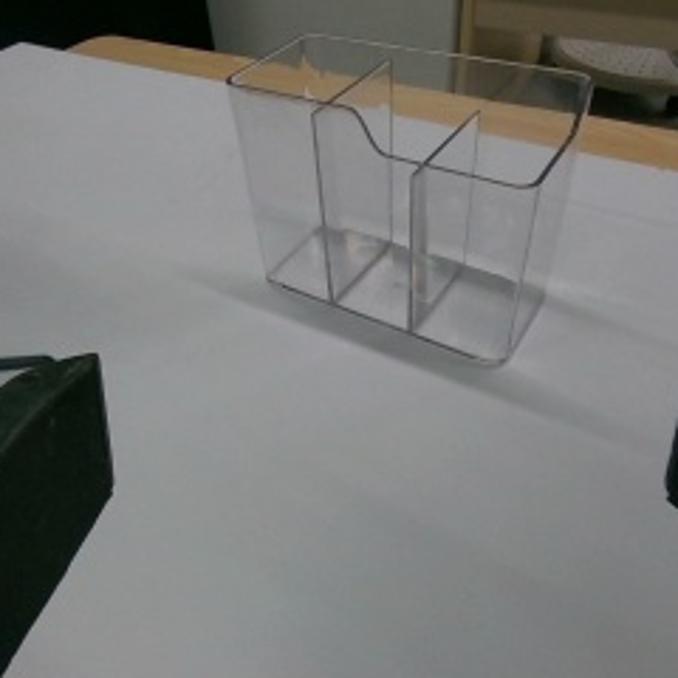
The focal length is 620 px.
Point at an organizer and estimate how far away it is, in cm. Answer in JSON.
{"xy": [444, 176], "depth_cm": 20.9}
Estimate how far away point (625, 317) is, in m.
0.27
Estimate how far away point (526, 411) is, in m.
0.24
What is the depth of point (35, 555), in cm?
7.2
